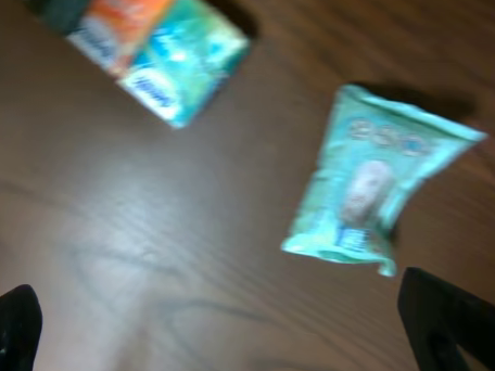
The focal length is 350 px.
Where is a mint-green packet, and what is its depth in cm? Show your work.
Location: (392, 143)
Endpoints: (357, 262), (413, 106)
Apparent span = √((413 - 357)² + (262 - 106)²) = 166 px
Physical span ≈ 10.6 cm
Depth = focal length · physical span / apparent span = 350 · 10.6 / 166 = 22.3 cm
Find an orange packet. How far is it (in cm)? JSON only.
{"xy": [127, 8], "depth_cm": 21.8}
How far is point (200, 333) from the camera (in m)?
0.304
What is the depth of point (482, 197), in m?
0.245
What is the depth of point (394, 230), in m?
0.259
